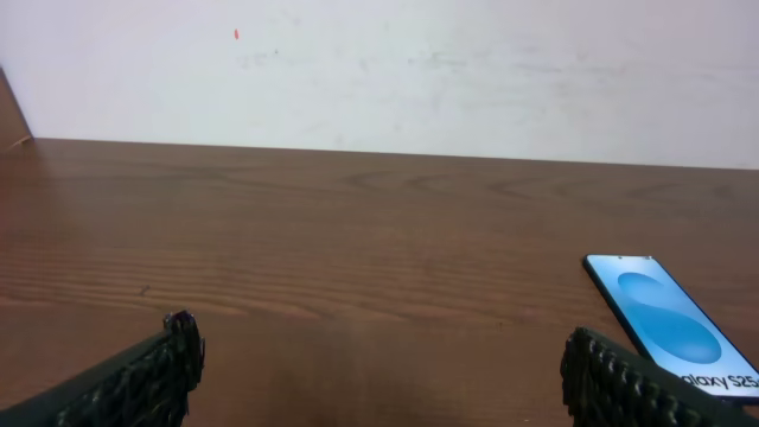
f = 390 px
Looking at this frame, should the TCP go left to align with the phone?

No.

Depth estimate for the phone, please. Use metres. Reply in plain English.

The phone lies at roughly 0.306 meters from the camera.

